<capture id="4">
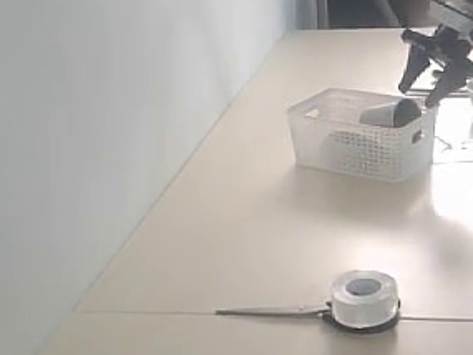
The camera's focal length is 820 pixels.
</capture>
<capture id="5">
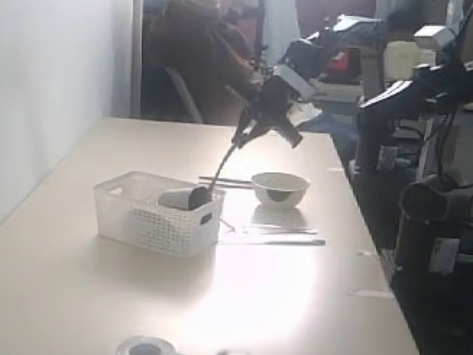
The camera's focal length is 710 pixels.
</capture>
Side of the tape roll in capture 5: left.
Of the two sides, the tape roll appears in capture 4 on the right.
